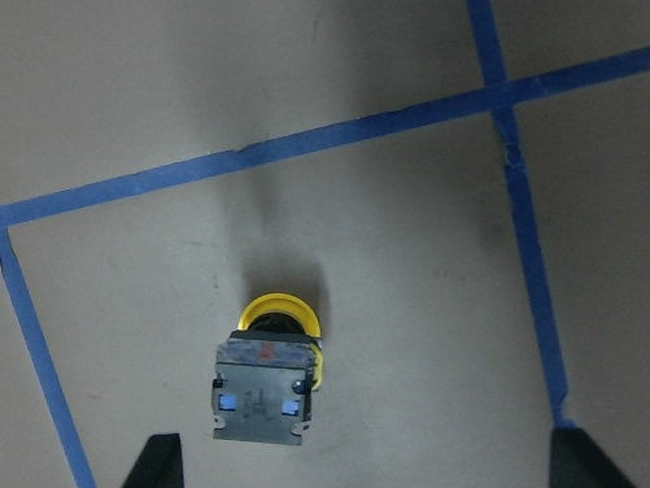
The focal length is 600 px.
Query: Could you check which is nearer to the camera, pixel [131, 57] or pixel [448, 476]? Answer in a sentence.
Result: Pixel [131, 57] is closest.
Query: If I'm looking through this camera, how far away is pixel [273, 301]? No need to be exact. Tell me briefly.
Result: Looks like 248 millimeters.
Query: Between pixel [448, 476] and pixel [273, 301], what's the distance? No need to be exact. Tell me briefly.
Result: Around 108 millimeters.
